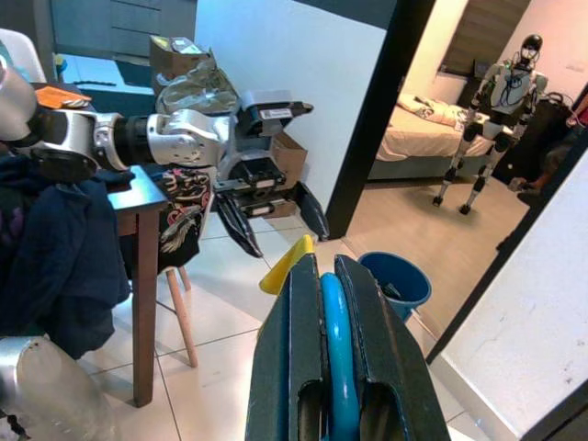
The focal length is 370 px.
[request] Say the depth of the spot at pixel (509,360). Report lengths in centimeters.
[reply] That's 112.4 cm.
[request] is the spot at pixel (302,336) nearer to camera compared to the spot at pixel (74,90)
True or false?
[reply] true
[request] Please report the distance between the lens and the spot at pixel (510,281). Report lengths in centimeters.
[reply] Its depth is about 109.7 cm.
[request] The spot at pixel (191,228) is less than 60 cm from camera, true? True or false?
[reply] false
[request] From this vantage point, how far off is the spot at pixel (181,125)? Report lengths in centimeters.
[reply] That's 42.6 cm.
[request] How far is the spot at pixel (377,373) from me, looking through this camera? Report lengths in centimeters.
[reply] 6.5 cm or so.
